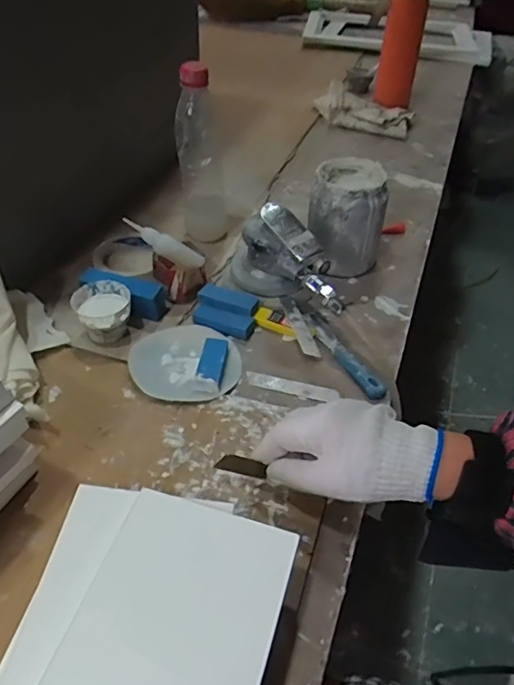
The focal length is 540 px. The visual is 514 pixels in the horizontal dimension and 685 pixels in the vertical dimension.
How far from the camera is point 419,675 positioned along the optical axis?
3.560ft

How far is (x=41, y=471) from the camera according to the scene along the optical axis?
18.64 inches

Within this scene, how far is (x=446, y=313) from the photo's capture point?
1992 mm

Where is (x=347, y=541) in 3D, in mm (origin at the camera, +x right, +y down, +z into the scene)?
(74, 163, 439)

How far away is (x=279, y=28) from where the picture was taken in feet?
5.032

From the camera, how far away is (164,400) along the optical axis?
53.0 centimetres

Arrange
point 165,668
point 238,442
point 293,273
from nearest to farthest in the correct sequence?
point 165,668 → point 238,442 → point 293,273

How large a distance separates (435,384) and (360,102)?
0.919 m

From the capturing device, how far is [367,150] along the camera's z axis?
1.025 meters

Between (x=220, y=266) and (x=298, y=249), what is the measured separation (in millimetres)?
161

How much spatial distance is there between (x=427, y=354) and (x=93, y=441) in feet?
4.935

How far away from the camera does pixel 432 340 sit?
6.110 feet

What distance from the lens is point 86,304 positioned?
23.43 inches

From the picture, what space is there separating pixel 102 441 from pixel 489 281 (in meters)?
1.924

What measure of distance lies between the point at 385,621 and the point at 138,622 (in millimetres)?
1011

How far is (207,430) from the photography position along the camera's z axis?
0.508 m

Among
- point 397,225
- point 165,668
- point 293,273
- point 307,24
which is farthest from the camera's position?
point 307,24

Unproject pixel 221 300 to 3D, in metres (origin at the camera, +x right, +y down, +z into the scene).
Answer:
(-0.042, -0.049, 0.629)

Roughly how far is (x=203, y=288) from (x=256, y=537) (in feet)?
1.110

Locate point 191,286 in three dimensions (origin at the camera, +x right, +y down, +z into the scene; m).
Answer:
(-0.078, -0.067, 0.639)

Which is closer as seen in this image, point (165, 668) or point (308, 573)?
point (165, 668)

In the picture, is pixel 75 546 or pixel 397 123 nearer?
pixel 75 546

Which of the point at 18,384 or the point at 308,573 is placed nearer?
the point at 308,573
